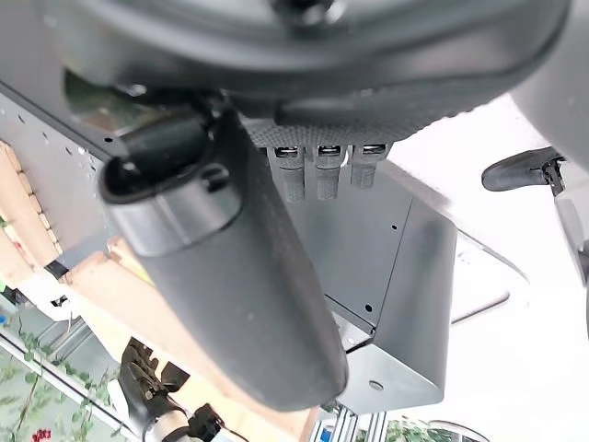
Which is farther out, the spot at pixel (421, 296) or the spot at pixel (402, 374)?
the spot at pixel (421, 296)
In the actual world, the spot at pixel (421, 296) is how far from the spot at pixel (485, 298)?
0.415 m
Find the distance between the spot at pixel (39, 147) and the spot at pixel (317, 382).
0.567 m
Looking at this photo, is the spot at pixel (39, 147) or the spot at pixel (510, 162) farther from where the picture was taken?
the spot at pixel (510, 162)
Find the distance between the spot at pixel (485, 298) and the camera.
0.731 m
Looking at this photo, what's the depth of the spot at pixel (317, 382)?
0.081 m
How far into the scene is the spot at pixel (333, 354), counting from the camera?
0.086 m
